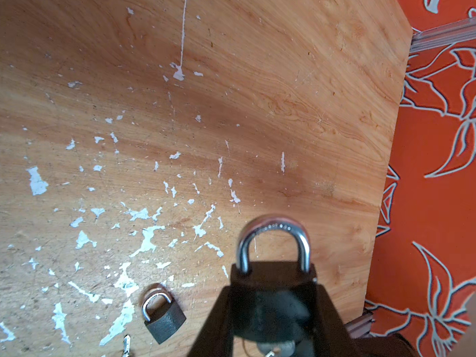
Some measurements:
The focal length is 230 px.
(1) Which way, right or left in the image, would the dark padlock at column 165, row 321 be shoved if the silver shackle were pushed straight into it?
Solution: left
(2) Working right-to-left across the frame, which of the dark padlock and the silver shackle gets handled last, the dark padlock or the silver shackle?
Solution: the dark padlock
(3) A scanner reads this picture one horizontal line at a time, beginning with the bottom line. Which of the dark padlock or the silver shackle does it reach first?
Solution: the dark padlock
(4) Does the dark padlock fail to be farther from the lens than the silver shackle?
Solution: no
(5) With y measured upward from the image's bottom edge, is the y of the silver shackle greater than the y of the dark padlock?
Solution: yes
